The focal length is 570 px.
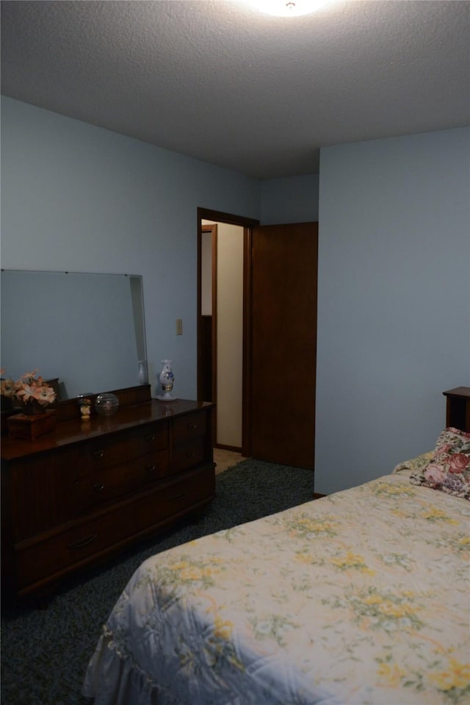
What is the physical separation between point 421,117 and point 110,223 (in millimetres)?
1932

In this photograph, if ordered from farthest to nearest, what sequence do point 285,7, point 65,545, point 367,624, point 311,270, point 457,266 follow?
point 311,270
point 457,266
point 65,545
point 285,7
point 367,624

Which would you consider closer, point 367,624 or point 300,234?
point 367,624

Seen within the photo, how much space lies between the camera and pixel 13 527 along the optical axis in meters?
2.48

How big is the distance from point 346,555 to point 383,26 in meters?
1.92

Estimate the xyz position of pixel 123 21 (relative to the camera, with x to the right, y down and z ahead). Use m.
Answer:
(-0.41, -1.22, 2.09)

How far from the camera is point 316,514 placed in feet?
7.06

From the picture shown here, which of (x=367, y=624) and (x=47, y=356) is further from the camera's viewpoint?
(x=47, y=356)

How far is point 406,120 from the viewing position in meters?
3.25

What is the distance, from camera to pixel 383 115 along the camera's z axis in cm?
316

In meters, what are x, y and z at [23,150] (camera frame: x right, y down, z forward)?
(-1.11, -1.06, 2.97)

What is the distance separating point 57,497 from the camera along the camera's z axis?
106 inches

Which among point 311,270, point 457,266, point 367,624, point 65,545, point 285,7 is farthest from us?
point 311,270

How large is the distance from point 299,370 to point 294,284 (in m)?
0.72

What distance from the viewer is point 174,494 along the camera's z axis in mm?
3391

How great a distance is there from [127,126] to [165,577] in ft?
8.72

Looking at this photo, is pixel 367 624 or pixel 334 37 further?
pixel 334 37

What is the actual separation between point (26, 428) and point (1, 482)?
322mm

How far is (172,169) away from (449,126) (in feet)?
6.02

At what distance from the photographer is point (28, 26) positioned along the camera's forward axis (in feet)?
6.98

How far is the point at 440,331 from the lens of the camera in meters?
3.55

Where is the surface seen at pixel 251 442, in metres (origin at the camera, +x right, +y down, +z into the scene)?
(0.15, 0.81, 5.08)

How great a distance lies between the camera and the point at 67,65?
2471 mm
